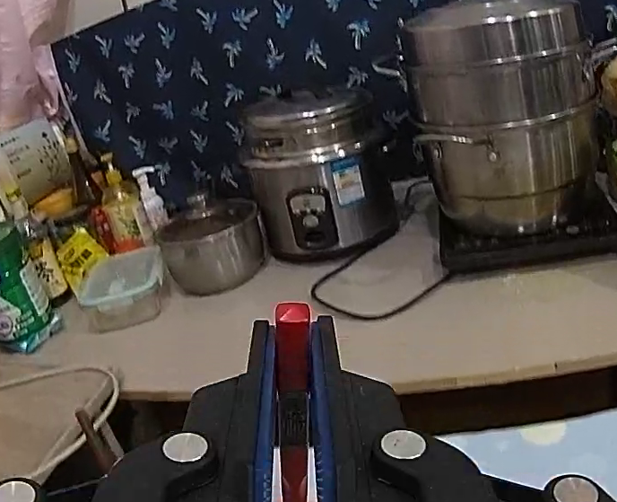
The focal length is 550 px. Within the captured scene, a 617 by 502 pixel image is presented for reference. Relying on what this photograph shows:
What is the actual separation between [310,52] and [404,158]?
0.954ft

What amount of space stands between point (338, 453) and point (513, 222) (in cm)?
72.9

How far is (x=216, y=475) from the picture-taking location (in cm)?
7.5

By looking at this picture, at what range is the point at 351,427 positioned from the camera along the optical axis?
85 millimetres

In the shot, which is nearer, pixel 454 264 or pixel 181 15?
pixel 454 264

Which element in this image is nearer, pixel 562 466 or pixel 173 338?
pixel 562 466

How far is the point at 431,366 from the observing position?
2.068ft

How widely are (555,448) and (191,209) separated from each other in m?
0.689

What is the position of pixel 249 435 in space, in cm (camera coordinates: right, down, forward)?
(-0.9, 2.8, 8.2)

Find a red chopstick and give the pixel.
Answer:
(294, 497)

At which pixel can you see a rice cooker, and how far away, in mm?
[315, 173], 864 mm

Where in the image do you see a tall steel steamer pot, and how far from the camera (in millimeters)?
(508,110), 667 millimeters

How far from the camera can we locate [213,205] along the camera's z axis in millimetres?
945

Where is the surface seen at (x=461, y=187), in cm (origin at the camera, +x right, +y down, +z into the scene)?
(21.7, -8.8, 76.4)

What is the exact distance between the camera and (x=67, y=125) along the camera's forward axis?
1.261 metres

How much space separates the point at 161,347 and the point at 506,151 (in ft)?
1.848

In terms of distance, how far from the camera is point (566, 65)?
64.3cm

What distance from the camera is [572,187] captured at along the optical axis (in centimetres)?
72.5

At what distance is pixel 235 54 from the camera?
3.572ft
